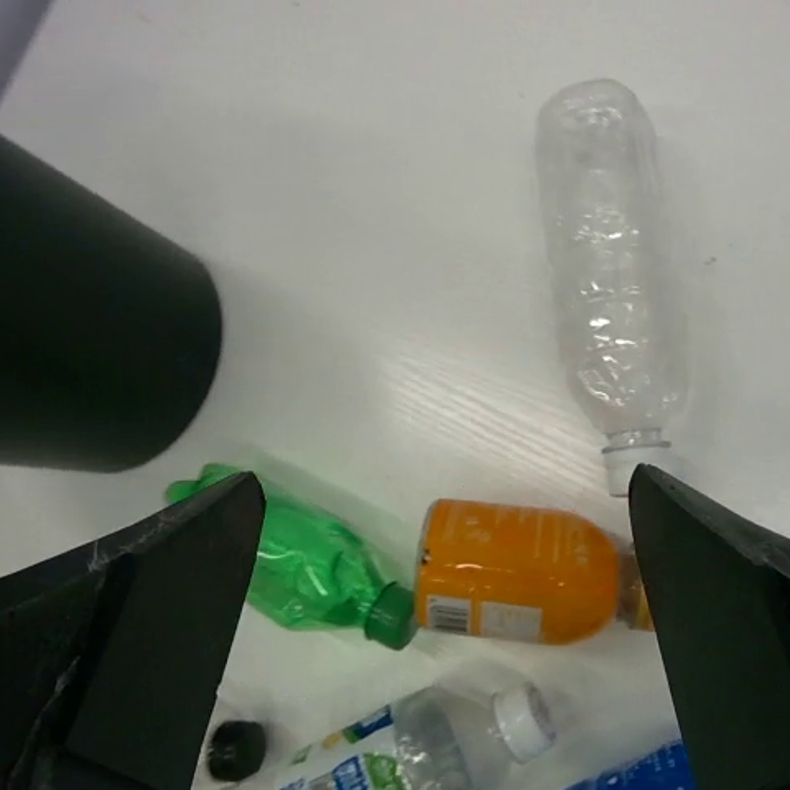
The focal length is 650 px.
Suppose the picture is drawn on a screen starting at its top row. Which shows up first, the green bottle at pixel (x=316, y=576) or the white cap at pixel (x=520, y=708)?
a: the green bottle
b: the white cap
a

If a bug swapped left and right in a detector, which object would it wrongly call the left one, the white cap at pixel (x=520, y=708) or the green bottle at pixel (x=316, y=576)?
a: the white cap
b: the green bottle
a

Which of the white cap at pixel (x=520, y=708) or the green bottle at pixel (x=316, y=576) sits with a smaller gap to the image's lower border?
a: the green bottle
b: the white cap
b

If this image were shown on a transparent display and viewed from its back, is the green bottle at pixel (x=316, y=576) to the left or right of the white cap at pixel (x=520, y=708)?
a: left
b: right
b

